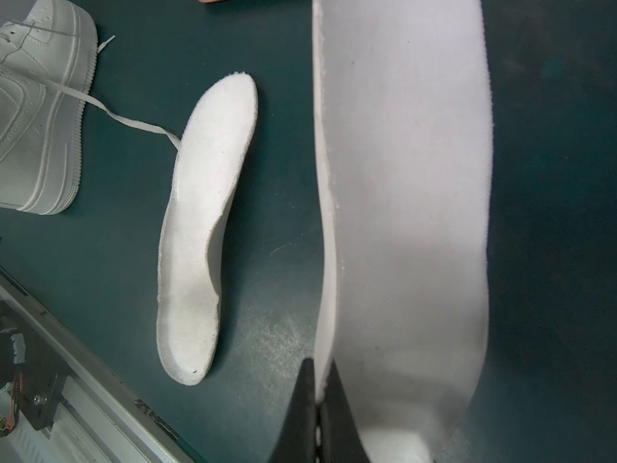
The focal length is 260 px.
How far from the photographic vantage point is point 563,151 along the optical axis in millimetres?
155

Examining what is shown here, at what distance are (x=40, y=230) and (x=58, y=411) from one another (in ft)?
0.738

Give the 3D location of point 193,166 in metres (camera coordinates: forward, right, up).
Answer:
(0.244, -0.109, 0.057)

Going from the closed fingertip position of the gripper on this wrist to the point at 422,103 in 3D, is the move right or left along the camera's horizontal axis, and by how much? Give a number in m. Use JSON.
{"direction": "right", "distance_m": 0.044}

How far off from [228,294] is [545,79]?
0.891ft

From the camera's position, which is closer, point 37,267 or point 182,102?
point 182,102

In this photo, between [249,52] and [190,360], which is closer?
[190,360]

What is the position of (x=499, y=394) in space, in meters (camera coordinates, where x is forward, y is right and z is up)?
(0.152, 0.111, -0.089)

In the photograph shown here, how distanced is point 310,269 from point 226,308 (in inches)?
3.37

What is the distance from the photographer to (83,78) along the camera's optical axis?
1.145ft

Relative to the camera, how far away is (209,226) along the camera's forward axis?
0.734ft

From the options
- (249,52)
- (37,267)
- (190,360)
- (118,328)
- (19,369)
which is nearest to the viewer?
(190,360)

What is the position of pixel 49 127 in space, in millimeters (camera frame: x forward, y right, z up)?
(318, -320, 120)

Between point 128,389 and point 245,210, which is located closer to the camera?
point 245,210

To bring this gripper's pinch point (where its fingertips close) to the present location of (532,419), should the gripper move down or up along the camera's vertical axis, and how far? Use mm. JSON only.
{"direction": "down", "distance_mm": 48}

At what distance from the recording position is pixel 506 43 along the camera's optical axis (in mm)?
174

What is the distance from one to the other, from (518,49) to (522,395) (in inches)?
7.99

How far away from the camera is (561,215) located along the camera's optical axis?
15.2 centimetres

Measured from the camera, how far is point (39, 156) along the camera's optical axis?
31.1cm

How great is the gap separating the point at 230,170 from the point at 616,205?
25.4 cm

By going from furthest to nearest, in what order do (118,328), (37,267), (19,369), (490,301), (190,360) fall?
(37,267), (19,369), (118,328), (190,360), (490,301)

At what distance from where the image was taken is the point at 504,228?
0.529 ft

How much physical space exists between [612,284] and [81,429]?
1.504 ft

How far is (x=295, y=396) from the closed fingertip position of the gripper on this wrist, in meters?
0.016

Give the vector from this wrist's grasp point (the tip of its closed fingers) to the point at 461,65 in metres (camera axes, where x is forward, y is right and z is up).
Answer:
(0.006, 0.060, 0.111)

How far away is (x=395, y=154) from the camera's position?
0.335ft

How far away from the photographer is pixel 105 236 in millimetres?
307
